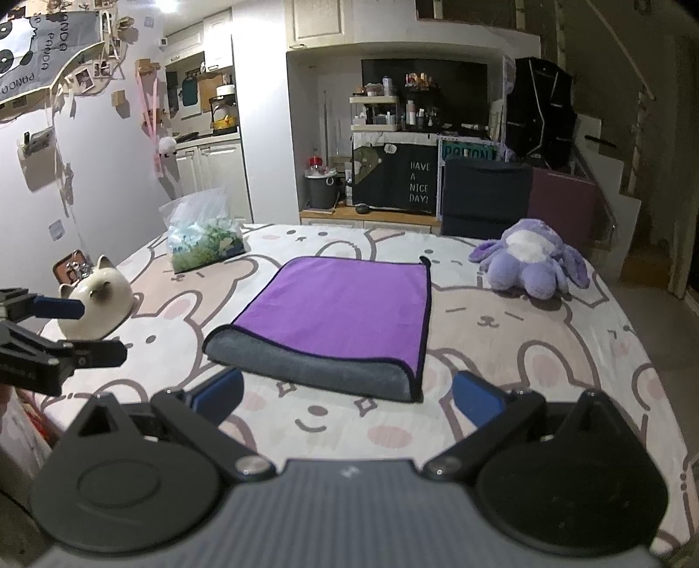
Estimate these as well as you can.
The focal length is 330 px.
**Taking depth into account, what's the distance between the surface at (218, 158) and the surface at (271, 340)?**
~2.45 m

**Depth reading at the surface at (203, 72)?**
~2.00 m

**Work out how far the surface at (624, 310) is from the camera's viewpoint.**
~1.64 m

